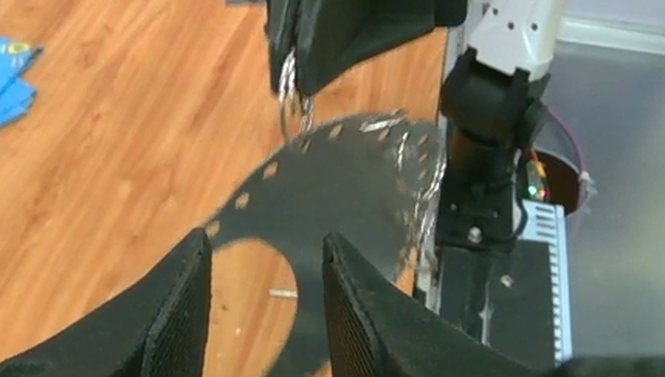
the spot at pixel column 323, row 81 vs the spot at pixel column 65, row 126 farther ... spot at pixel column 65, row 126
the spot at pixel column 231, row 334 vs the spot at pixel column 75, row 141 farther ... spot at pixel column 75, row 141
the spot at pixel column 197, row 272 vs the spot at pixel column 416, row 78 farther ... spot at pixel column 416, row 78
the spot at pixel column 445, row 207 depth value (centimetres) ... 65.9
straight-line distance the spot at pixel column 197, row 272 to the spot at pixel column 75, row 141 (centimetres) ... 63.9
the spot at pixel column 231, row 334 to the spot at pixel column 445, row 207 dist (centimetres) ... 23.8
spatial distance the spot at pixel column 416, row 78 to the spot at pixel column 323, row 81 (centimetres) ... 67.2
